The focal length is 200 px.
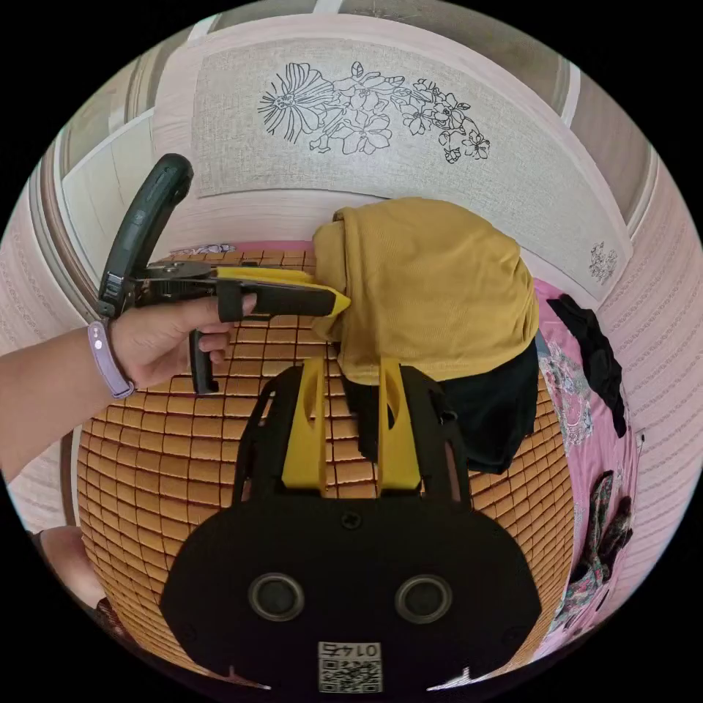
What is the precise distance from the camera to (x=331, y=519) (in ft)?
0.14

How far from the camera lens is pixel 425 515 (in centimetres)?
4.3

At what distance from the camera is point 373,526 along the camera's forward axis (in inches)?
1.64

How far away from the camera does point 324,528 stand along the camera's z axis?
0.04 m

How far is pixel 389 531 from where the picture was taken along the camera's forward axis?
0.04 m

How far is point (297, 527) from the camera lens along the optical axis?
0.04 metres

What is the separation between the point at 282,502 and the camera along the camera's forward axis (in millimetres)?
47

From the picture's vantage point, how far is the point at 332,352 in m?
0.24
